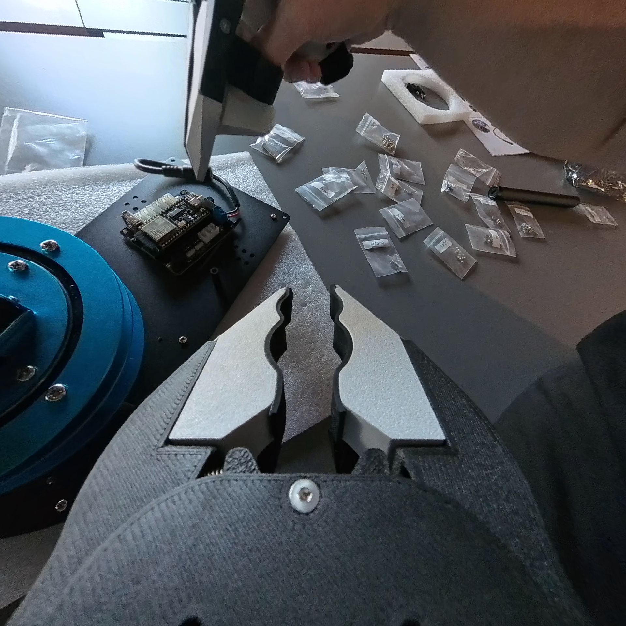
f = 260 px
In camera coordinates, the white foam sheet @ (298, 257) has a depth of 24.9cm.
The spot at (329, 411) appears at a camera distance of 19.7cm.
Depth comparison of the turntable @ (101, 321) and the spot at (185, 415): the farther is the turntable @ (101, 321).
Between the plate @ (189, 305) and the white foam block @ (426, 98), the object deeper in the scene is the white foam block.
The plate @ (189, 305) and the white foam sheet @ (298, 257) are 10.5cm apart.
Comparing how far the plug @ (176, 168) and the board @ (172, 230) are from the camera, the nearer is the board.
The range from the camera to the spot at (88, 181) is 22.8cm.
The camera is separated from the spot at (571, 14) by 15.8cm.
